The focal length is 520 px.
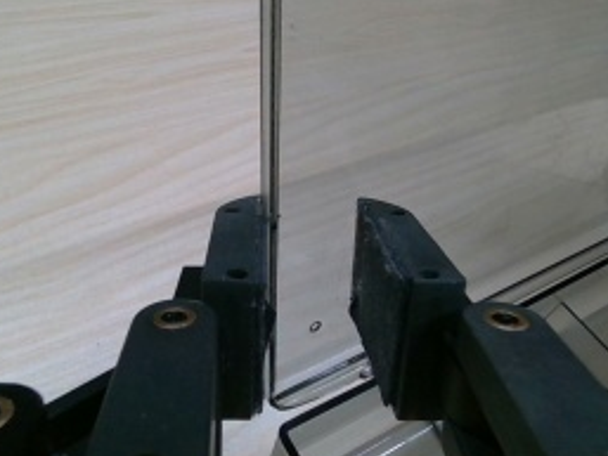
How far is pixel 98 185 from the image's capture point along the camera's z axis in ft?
0.728

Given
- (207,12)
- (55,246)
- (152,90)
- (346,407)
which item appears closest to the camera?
(346,407)

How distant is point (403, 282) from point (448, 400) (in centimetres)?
2.0

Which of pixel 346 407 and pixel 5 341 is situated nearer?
pixel 346 407

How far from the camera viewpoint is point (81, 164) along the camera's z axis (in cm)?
22.8

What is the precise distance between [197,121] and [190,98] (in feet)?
0.067

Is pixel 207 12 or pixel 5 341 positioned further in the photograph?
pixel 207 12

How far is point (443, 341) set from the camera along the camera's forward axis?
0.258 feet

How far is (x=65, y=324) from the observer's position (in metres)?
0.177

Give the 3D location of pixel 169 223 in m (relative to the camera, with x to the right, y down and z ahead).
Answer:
(-0.057, -0.002, 0.215)

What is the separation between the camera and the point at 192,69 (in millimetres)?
289

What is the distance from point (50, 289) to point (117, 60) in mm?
152

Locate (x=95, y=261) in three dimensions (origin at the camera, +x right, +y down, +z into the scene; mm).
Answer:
(-82, 13, 197)

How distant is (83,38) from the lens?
0.290 m

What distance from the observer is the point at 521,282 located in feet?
0.575

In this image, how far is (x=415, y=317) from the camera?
78 mm

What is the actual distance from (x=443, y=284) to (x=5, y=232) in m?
0.185

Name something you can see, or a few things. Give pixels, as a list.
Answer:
- lid (486, 138)
